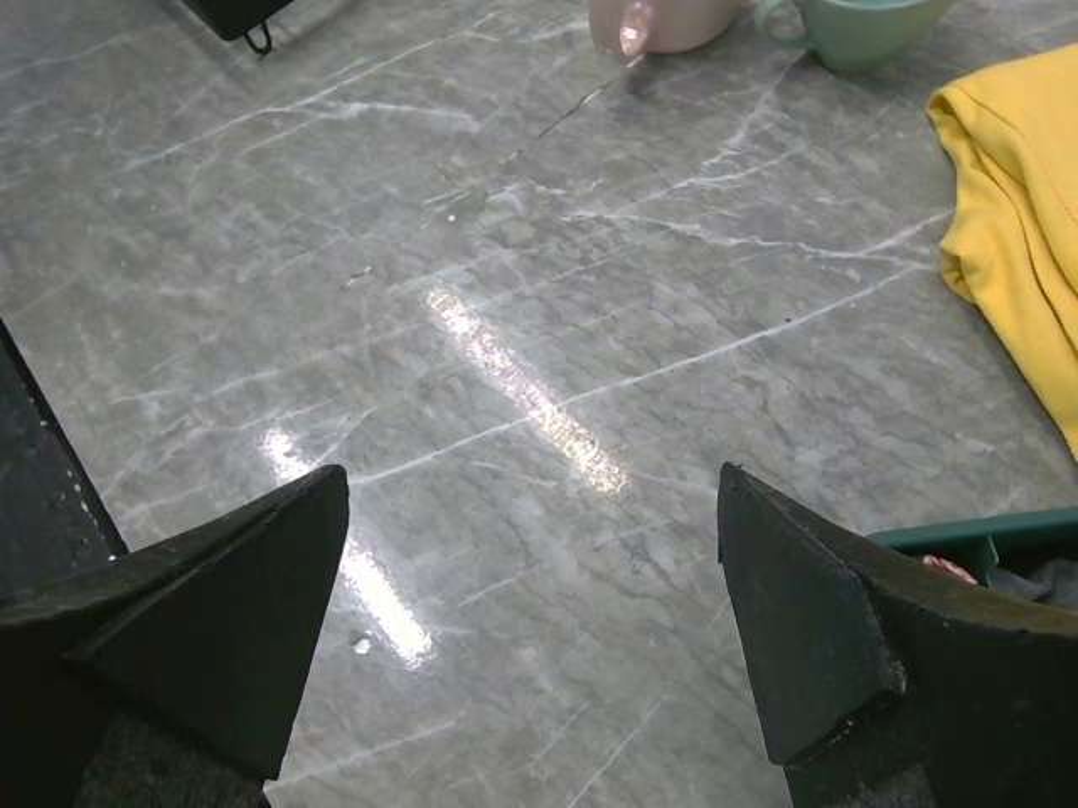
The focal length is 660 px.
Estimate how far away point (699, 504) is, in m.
0.319
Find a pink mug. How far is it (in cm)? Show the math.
Location: (630, 29)
Opposite edges: (592, 31), (721, 31)
Span in pixels = 721 - 592 = 129 px
True span ≈ 8.3 cm
Distance from the camera = focal length * true span / span in pixels = 660 * 8.3 / 129 = 42.5 cm
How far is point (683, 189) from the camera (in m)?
0.387
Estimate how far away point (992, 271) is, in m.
0.320
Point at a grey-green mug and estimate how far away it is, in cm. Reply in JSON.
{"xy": [854, 34], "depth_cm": 36.1}
